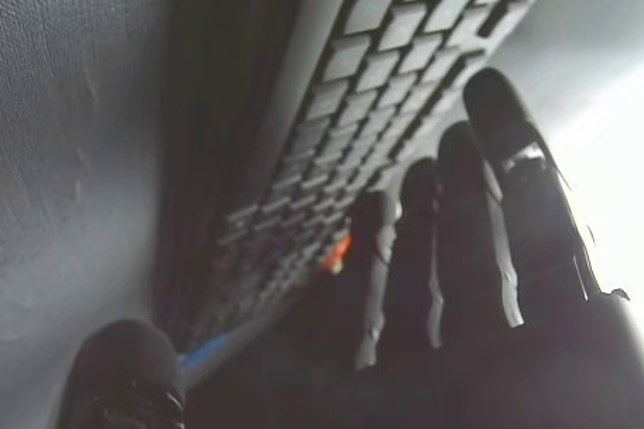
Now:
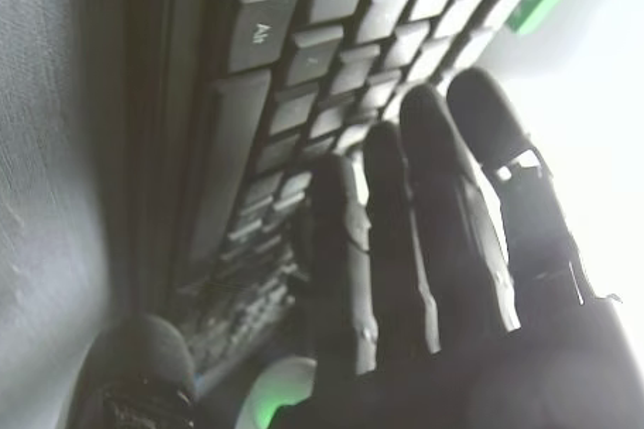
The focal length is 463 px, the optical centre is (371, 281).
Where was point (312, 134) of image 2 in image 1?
[359, 87]
